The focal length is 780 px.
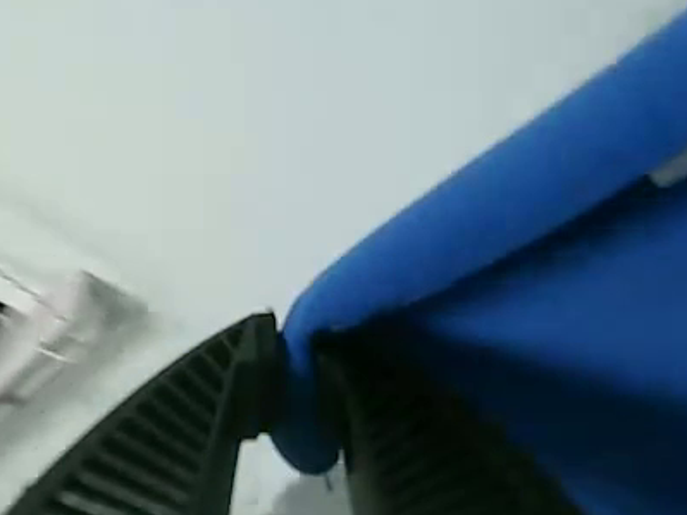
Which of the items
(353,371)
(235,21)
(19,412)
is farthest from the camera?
(19,412)

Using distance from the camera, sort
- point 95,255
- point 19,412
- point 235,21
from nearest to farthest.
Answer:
point 235,21 → point 95,255 → point 19,412

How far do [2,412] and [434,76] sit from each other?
40.4cm

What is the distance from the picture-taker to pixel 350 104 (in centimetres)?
42.5

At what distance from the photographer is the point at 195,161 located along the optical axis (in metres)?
0.447

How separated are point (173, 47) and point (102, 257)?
164 millimetres

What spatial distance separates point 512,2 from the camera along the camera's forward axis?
38.4 centimetres

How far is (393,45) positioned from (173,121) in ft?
0.420

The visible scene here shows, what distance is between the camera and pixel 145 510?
89 mm

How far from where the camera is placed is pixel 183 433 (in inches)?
4.06

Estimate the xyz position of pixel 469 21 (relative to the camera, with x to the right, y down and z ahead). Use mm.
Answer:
(64, -120, 390)

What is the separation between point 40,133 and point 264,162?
0.124m

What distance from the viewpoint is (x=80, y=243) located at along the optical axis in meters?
0.486

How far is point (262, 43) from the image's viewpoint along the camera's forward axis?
0.394 m

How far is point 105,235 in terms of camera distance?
0.483 meters

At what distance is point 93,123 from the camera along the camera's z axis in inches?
16.60

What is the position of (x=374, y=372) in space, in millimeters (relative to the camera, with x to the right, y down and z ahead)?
(5, 18, 122)

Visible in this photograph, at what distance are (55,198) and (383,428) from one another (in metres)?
0.397

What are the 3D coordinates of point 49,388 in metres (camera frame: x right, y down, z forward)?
(-0.217, 0.096, 0.581)

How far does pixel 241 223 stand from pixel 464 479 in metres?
0.397

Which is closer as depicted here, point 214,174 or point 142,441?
point 142,441

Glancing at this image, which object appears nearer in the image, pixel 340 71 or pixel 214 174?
pixel 340 71

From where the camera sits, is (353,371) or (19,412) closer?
(353,371)
